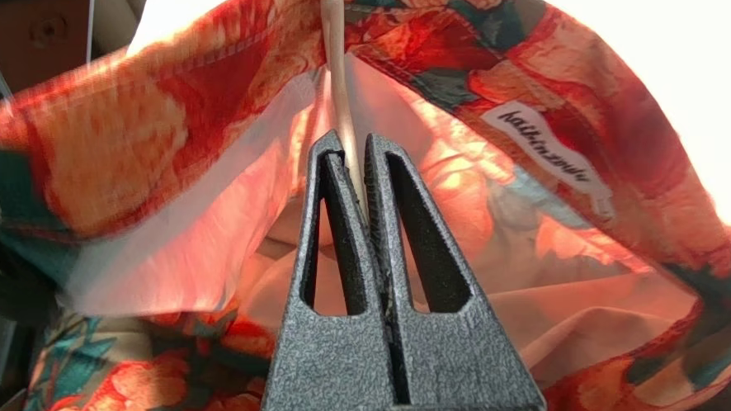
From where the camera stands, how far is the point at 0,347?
1.245 ft

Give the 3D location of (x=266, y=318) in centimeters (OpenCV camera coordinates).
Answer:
(-6.2, 6.9, 33.0)

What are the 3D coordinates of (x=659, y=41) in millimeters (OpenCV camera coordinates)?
(256, -144, 476)

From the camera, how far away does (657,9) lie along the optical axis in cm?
50.6

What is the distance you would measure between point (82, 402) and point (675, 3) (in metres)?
0.590

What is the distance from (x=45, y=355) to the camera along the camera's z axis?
377 mm

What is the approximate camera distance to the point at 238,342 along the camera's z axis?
0.331m

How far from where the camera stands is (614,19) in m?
0.510

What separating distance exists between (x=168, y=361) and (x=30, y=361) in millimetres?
158

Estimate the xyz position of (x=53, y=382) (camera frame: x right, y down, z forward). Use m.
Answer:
(-0.214, 0.121, 0.352)

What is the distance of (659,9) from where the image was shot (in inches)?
19.92

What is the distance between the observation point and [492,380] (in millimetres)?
74

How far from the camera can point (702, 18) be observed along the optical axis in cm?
48.7

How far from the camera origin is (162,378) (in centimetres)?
32.0
